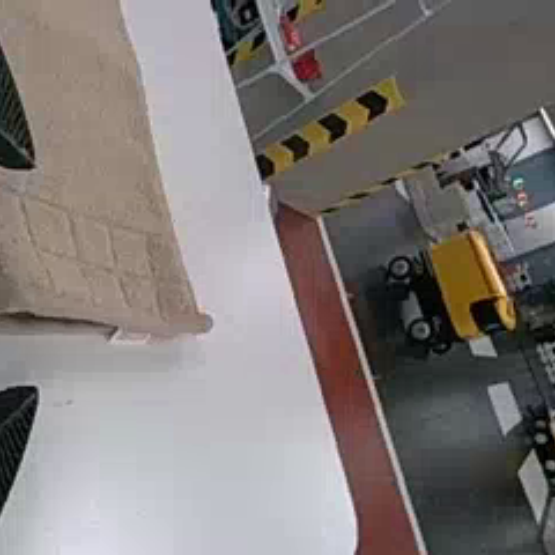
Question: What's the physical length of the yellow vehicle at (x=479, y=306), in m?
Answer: ~0.729 m.

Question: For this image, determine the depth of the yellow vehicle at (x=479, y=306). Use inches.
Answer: ~140.8 in.

